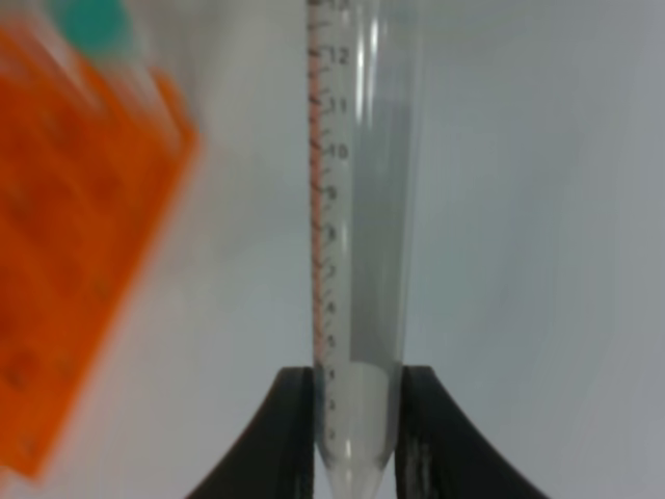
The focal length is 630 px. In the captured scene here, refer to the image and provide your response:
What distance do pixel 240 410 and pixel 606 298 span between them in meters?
0.184

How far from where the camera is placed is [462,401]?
0.300 meters

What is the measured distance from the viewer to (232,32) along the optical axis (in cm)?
31.1

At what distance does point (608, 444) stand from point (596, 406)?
0.018 metres

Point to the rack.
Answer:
(73, 261)

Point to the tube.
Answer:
(355, 239)

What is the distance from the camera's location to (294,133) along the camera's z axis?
12.14 inches

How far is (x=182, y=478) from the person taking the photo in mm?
283

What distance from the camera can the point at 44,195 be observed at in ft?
0.838

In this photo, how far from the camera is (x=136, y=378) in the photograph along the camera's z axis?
0.287m

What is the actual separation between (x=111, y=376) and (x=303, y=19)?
19.4 centimetres

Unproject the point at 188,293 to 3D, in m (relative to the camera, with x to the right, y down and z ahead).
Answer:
(-0.068, 0.020, 0.294)

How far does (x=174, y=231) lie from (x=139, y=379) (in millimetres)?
69

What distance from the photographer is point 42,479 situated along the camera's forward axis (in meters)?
0.278

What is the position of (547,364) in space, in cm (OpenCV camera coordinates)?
(10.2, 5.5, 30.6)

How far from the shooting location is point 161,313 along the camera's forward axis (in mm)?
292
